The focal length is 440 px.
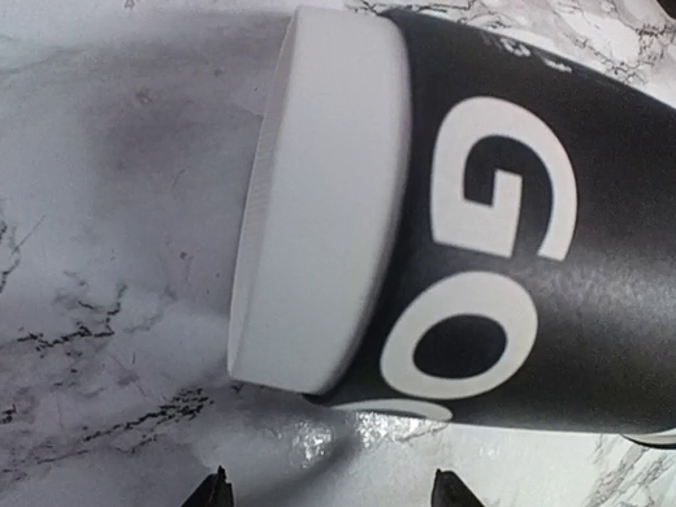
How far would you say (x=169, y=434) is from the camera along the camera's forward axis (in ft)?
0.30

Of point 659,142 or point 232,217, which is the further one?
point 232,217

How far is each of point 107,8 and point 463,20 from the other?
0.11m

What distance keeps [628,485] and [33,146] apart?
27.0 cm

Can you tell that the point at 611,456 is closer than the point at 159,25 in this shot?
No

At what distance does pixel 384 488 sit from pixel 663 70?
10.35 inches

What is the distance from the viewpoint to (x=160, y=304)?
92mm

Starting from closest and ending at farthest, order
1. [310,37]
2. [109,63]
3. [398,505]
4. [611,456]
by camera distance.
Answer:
[310,37], [109,63], [398,505], [611,456]

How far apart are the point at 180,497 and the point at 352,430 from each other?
0.157 ft

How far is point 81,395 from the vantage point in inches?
3.29

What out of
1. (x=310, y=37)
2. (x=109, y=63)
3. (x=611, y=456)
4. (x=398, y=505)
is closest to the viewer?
(x=310, y=37)

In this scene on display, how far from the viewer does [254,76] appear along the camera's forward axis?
0.10 meters

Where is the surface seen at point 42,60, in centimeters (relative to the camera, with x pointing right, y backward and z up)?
(-7.1, -8.2, 4.7)

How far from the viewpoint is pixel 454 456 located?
121 mm

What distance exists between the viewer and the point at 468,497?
0.251 feet

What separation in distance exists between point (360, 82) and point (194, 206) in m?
0.06

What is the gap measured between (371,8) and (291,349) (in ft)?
0.35

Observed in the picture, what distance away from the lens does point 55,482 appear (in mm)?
79

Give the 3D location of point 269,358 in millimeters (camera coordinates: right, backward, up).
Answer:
(-8, -52, -13)

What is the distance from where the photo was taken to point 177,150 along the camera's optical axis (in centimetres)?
9.5

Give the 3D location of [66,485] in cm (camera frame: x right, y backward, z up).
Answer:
(-6.4, -8.0, -5.5)

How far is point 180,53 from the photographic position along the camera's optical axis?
0.10m

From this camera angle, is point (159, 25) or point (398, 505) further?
point (398, 505)
